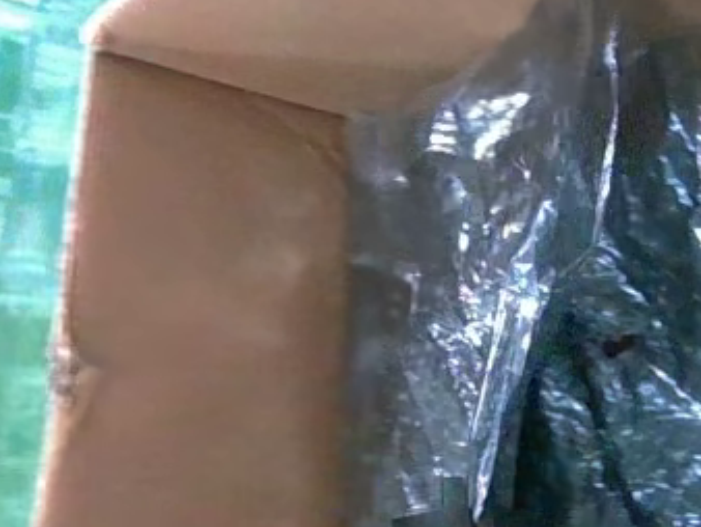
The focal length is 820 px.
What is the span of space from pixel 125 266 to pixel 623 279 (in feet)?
0.51

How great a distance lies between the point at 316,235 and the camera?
31.8 cm

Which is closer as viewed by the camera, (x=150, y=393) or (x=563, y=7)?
(x=563, y=7)

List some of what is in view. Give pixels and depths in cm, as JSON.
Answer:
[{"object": "graphics card", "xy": [673, 399], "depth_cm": 21.9}, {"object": "packaging", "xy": [610, 337], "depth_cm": 22.6}]

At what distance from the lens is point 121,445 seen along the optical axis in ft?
0.88

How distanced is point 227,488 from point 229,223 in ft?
0.30

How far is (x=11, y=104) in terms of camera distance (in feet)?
14.04

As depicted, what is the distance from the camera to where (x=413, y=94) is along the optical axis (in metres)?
0.29

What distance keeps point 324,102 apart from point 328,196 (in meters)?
0.04

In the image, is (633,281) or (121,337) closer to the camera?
(633,281)

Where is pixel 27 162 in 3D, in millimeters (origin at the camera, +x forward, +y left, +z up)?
(3907, 1481, 471)

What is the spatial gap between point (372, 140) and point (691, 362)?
5.93 inches

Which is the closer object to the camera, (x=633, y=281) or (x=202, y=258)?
(x=633, y=281)

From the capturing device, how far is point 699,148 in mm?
217

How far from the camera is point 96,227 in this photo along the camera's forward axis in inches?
10.45

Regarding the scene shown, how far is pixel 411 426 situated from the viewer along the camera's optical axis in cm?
28.4

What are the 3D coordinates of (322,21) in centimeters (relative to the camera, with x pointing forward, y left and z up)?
(23.5, 0.8, 7.0)

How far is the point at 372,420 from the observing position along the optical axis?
1.008ft
